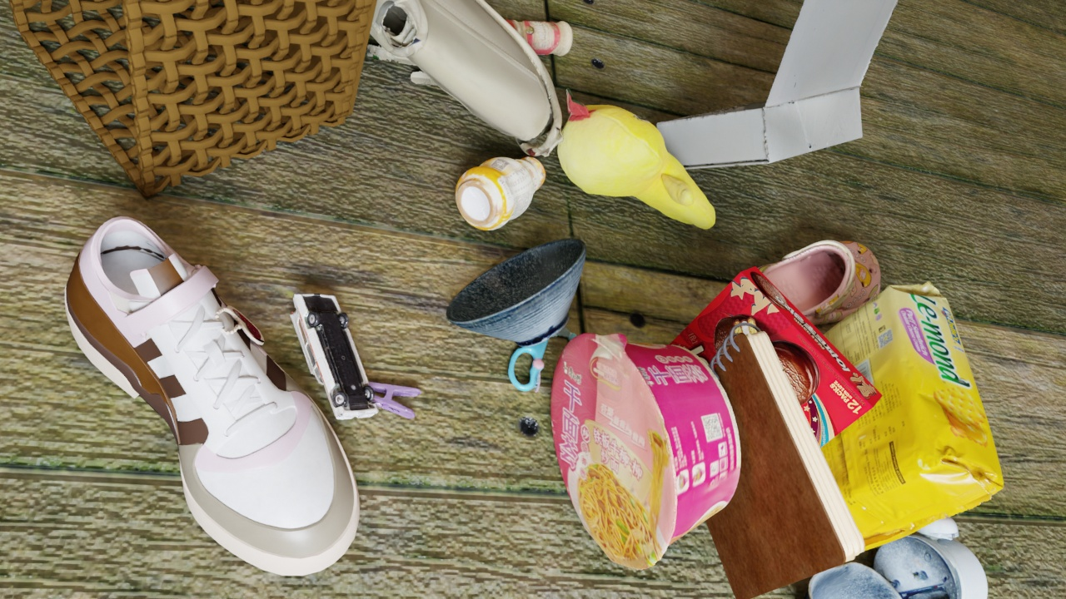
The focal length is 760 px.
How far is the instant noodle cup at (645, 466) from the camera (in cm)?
59.2
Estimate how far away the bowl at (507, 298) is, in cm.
67.7
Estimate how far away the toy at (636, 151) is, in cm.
81.3
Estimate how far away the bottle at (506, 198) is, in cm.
76.0
